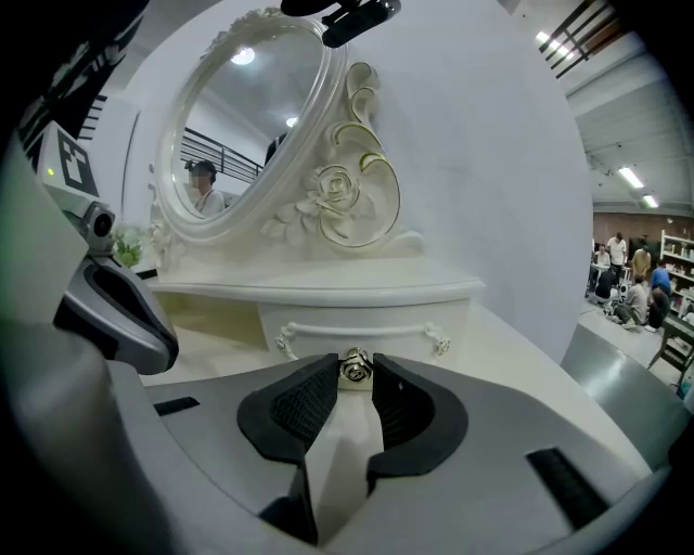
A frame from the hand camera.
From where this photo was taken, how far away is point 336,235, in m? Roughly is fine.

0.22 m or so.

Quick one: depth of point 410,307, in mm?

Maybe 105 mm.

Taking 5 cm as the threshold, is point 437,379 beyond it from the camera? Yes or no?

yes

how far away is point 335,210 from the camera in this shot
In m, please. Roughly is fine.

I'd say 0.20 m.

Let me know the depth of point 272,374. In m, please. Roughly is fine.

I'd estimate 0.07 m.

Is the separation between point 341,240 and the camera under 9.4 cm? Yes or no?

no

